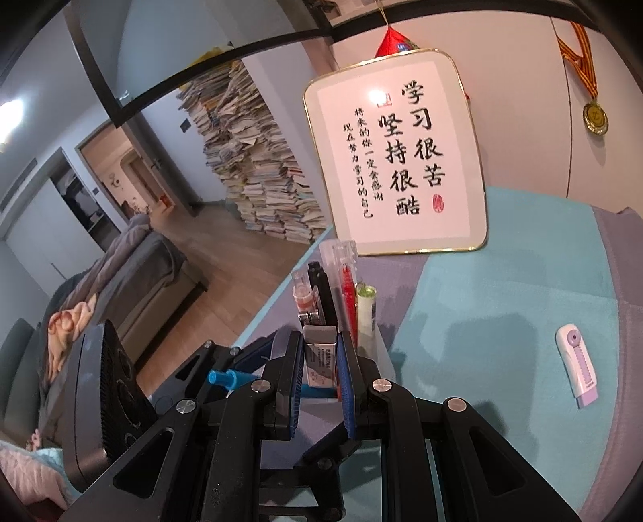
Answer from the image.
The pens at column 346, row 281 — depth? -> 0.139 meters
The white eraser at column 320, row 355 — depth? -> 0.114 meters
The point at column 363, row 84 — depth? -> 0.219 meters
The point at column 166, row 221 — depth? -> 3.558 meters
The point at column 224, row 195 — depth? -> 2.299 meters
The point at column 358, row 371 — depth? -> 0.085 meters
